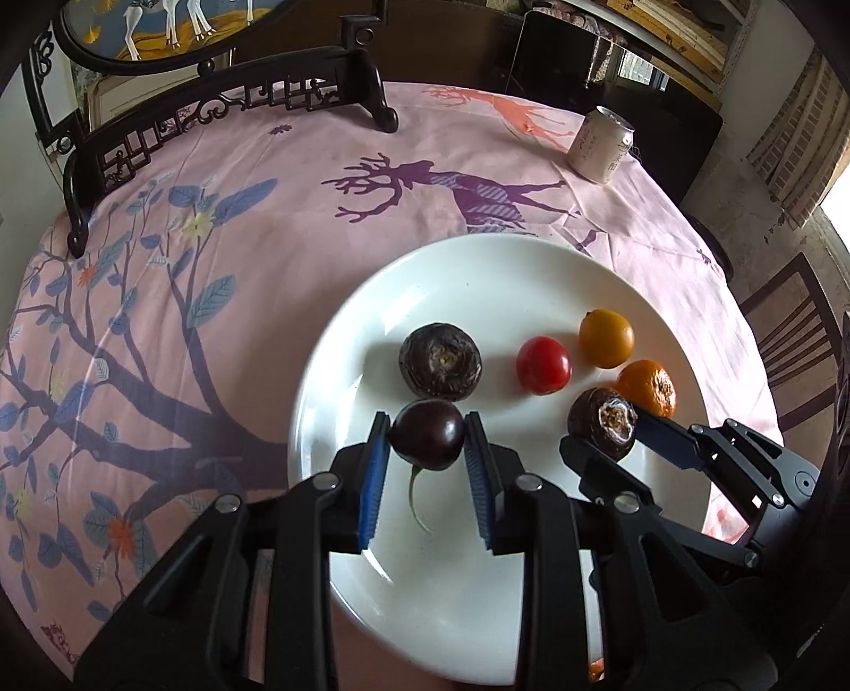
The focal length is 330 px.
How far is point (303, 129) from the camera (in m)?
0.288
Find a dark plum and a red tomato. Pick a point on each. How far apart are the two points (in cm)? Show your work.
Dark plum: at (438, 358), depth ≈ 15.4 cm
Red tomato: at (544, 368), depth ≈ 15.8 cm
Gap in the image plane ≈ 5.5 cm
Depth gap = 15.8 − 15.4 = 0.4 cm
Straight-line distance = √(gap in the image plane² + depth gap²) = √(5.5² + 0.4²) = 5.5 cm
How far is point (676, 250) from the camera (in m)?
0.285
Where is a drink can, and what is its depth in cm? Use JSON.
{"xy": [603, 140], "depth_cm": 28.1}
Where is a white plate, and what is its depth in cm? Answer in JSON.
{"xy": [438, 598], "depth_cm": 11.5}
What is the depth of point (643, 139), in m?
1.100
